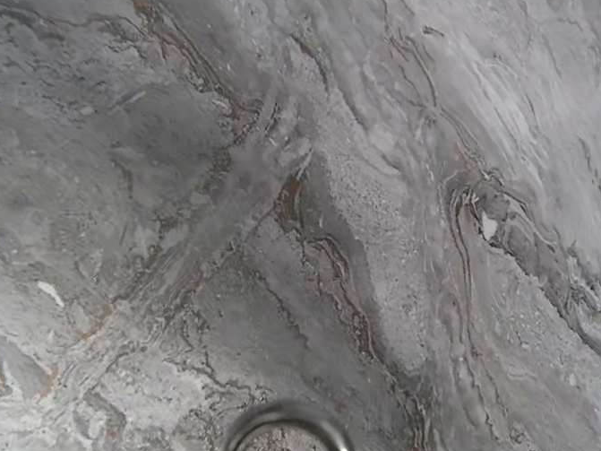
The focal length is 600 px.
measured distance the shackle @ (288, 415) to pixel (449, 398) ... 366 mm
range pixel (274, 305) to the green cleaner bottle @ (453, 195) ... not in the image
